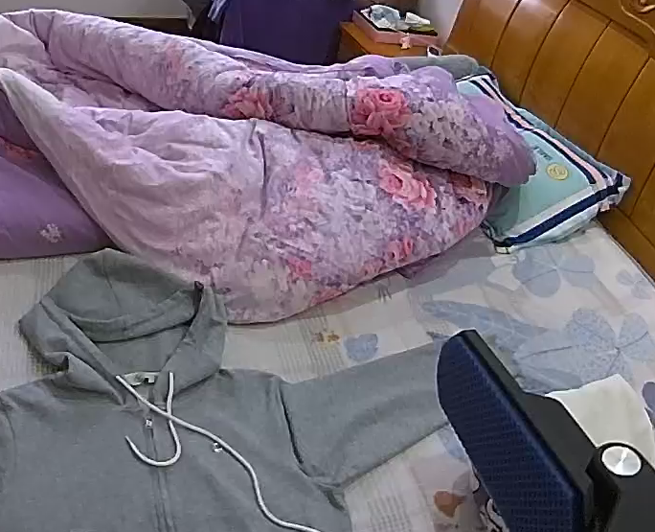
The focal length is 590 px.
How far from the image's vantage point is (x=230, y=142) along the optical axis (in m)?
1.090

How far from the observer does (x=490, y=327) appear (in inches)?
43.13

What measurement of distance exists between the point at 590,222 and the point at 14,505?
1.376 m

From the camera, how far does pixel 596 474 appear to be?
8.5 centimetres

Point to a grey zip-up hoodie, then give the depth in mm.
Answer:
[147,521], 668 mm

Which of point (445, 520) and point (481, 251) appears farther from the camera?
point (481, 251)

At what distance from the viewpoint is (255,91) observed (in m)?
1.182

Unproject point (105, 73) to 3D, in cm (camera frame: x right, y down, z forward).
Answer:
(-52.9, -46.2, 129.6)

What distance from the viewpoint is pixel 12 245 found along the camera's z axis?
35.83 inches

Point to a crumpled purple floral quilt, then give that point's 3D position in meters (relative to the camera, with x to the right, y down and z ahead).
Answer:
(167, 148), at (-0.291, -0.214, 1.032)

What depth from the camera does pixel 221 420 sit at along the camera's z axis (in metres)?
0.819

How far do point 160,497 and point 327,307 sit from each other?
0.462 meters

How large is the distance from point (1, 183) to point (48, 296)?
25.0 cm

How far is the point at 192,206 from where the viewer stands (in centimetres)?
98.4

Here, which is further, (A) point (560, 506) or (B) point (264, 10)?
(B) point (264, 10)

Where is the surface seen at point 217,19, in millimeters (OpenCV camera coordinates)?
(-423, -991, 2206)

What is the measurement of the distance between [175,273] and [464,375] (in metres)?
0.885

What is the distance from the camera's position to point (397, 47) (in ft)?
7.058

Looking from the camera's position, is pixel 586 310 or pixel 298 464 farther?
pixel 586 310
